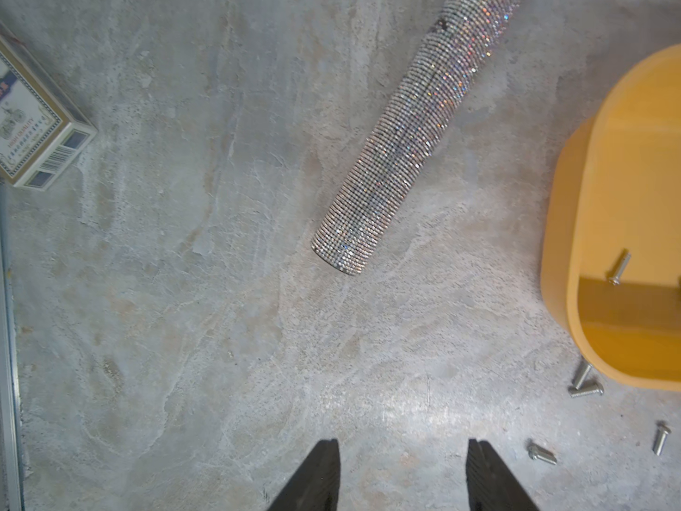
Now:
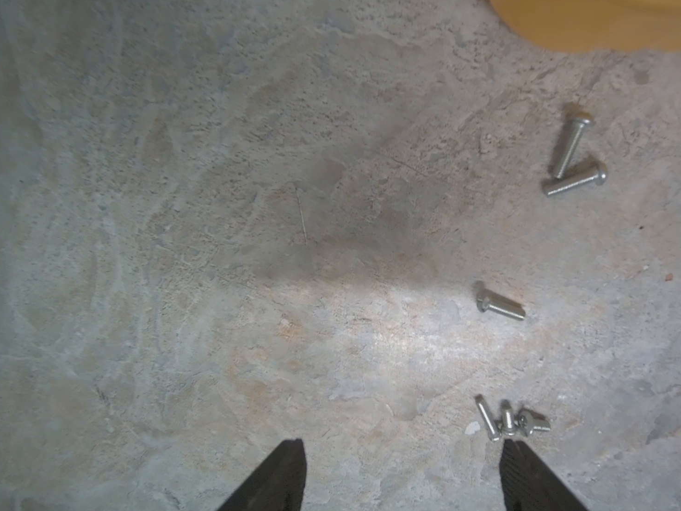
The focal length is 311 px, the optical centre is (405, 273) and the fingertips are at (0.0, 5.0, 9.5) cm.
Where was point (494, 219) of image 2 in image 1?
[540, 404]
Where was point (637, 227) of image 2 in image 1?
[619, 415]
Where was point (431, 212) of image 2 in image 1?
[504, 397]
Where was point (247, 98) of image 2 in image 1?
[409, 330]
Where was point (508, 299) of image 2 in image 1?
[546, 450]
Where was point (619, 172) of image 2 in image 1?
[609, 386]
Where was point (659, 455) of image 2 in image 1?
out of view
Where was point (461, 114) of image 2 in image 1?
[526, 349]
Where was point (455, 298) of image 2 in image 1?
[514, 447]
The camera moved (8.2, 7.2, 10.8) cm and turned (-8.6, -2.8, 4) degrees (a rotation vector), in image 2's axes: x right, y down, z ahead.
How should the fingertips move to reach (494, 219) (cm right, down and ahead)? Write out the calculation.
Match in image 1: (540, 404)
Lens distortion: small, but non-square pixels can throw off triangulation
Depth by eye ≈ 13.8 cm
Right of the camera = (x − centre x) × depth / focal length = (494 − 405) × 13.8 / 311 = 3.9 cm
Down from the camera = (y − centre y) × depth / focal length = (219 − 273) × 13.8 / 311 = -2.4 cm
From the fingertips = (right, down, depth) − fingertips = (3.9, -2.4, 13.8) − (0.0, 5.0, 9.5) = (3.9, -7.4, 4.3) cm
Is that point where the fingertips would close? no
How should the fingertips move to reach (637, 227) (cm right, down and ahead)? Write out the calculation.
Match in image 1: (619, 415)
Lens distortion: small, but non-square pixels can throw off triangulation
Depth by eye ≈ 13.5 cm
Right of the camera = (x − centre x) × depth / focal length = (637 − 405) × 13.5 / 311 = 10.1 cm
Down from the camera = (y − centre y) × depth / focal length = (227 − 273) × 13.5 / 311 = -2.0 cm
From the fingertips = (right, down, depth) − fingertips = (10.1, -2.0, 13.5) − (0.0, 5.0, 9.5) = (10.1, -7.0, 4.0) cm
Is that point where the fingertips would close? no
